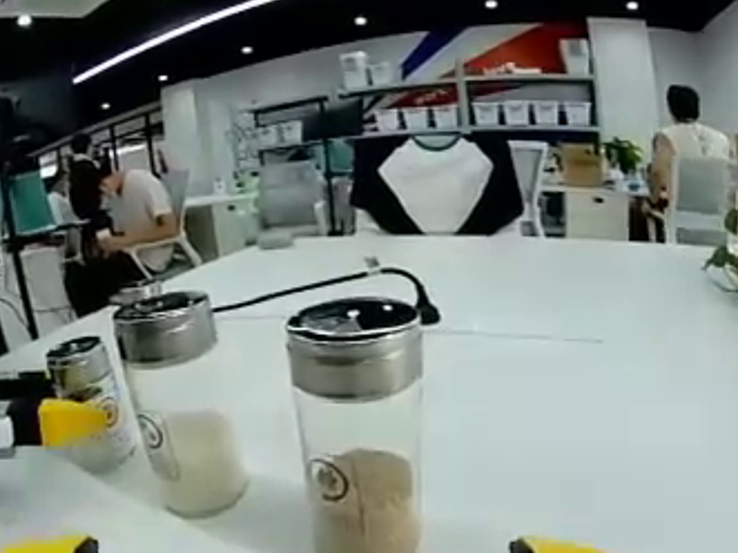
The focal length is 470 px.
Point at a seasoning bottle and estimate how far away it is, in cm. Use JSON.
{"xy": [355, 346], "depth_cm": 16.3}
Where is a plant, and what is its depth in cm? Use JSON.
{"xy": [623, 154], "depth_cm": 230.3}
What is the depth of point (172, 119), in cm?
534.5
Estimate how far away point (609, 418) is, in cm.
28.2
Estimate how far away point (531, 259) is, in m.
0.738
